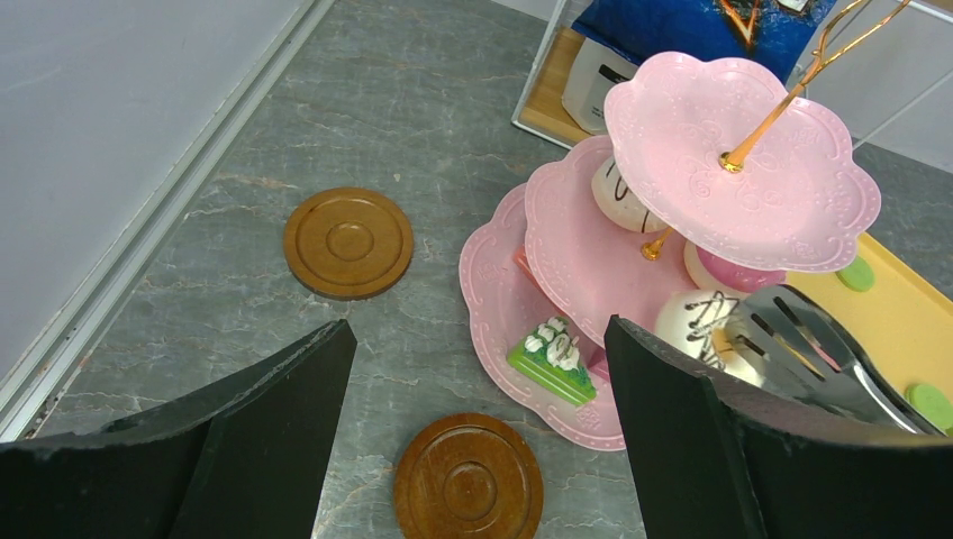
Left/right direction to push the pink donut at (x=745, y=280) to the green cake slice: left.
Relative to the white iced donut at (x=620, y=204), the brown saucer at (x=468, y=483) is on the left in the image.
